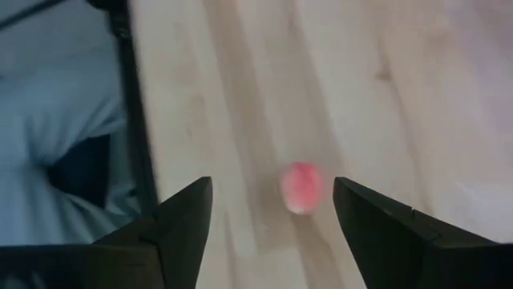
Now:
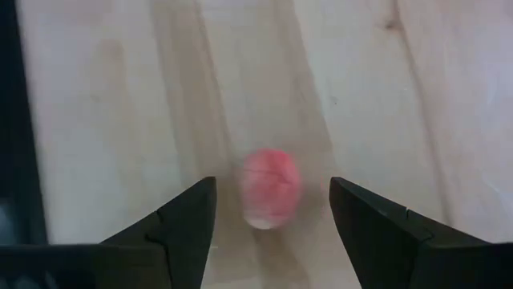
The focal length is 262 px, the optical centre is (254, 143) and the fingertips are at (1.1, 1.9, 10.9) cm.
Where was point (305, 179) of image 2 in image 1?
[325, 181]
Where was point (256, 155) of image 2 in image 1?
[291, 165]
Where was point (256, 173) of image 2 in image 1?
[291, 178]
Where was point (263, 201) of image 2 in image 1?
[297, 194]
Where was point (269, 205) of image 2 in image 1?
[301, 197]
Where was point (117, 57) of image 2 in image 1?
[200, 102]
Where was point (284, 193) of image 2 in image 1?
[311, 189]
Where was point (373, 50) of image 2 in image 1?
[371, 94]
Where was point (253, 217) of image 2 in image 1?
[292, 206]
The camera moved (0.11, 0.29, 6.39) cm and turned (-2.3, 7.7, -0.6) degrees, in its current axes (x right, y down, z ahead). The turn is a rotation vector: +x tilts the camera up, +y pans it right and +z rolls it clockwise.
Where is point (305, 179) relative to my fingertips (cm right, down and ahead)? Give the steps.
In image 1: (325, 181)
Lens distortion: small
With the camera's turn undone = (325, 181) rotated by (2.3, -7.7, 0.6) degrees = (288, 170)
Disparity in x = 288 − 305 = -17 px
Pixels from centre = 288 − 254 = 34 px
Depth = (focal length × move right − pixels from centre × move ahead) ÷ disparity = (262 × 0.11 − 34 × 6.39) ÷ (-17) = (28.82 − 217.26) ÷ (-17) = -188.44 ÷ (-17) = 11.1 cm
Right of the camera = (x − centre x) × depth ÷ focal length = (305 − 254) × 11.1 ÷ 262 = 2.2 cm
Down from the camera = (y − centre y) × depth ÷ focal length = (179 − 143) × 11.1 ÷ 262 = 1.5 cm
Offset = (right, down, depth) − fingertips = (2.2, 1.5, 11.1) − (1.1, 1.9, 10.9) = (1.1, -0.4, 0.2) cm
If I closed now, would that point be between the fingertips? yes
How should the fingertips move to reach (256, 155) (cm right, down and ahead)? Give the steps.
In image 1: (291, 165)
Lens distortion: small
With the camera's turn undone = (291, 165) rotated by (2.3, -7.7, 0.6) degrees = (255, 154)
Disparity in x = 255 − 256 = -1 px, too small to triangulate
Depth by eye ≈ 10.8 cm
Right of the camera = (x − centre x) × depth ÷ focal length = (256 − 254) × 10.8 ÷ 262 = 0.1 cm
Down from the camera = (y − centre y) × depth ÷ focal length = (155 − 143) × 10.8 ÷ 262 = 0.5 cm
Offset = (right, down, depth) − fingertips = (0.1, 0.5, 10.8) − (1.1, 1.9, 10.9) = (-1.0, -1.4, -0.1) cm
If I closed now, would that point be between the fingertips? maybe
